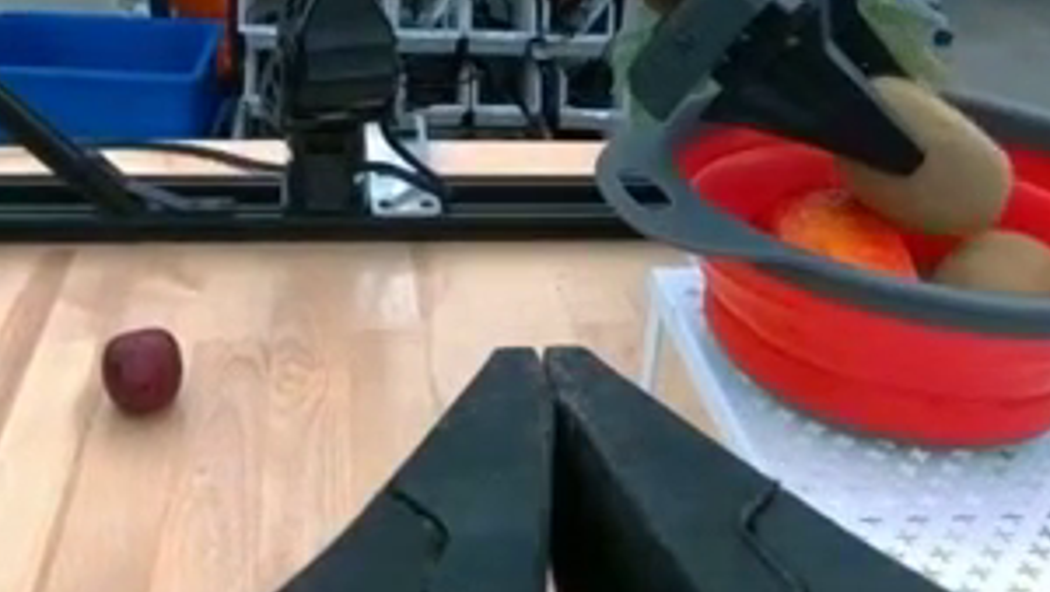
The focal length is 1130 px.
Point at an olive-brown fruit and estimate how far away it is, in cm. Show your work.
Position in the image: (946, 197)
Endpoints: (900, 221), (957, 108)
Size in pixels = √((957 − 900)² + (221 − 108)²) = 127 px
Physical size ≈ 5.1 cm
Distance from the camera = focal length × physical size ÷ size in pixels = 1130 × 5.1 ÷ 127 = 45.4 cm
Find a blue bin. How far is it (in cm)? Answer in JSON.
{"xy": [113, 75], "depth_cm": 243.3}
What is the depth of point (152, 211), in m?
0.793
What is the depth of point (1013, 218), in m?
0.469
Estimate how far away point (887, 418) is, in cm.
37.9
